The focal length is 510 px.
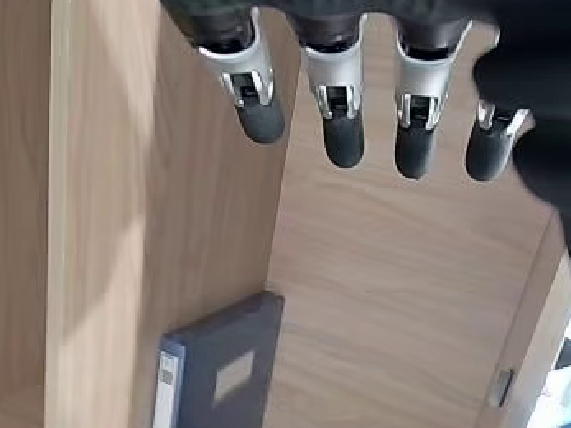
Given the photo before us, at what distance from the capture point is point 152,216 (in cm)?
56.6

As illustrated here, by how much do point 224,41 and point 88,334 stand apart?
0.454m

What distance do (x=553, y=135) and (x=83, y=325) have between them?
51.4cm

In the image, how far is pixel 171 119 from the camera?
1.839ft

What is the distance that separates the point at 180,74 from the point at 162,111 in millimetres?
40

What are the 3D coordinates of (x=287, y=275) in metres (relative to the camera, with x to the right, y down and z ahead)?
(0.003, 0.092, 0.784)

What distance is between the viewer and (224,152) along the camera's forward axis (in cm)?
64.9

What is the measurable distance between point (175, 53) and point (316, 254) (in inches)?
12.90

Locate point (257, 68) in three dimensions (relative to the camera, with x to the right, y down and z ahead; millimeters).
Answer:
(-6, -39, 154)

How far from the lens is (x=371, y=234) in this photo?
2.353 ft

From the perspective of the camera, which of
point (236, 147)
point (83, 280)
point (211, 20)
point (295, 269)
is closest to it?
point (211, 20)

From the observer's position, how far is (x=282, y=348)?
0.804 meters

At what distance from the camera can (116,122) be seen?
50.2 centimetres

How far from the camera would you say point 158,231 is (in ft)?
1.896

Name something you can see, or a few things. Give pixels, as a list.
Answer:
- grey-blue binder [209,417]

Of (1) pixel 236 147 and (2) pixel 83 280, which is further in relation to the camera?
(1) pixel 236 147

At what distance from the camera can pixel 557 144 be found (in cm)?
6.1
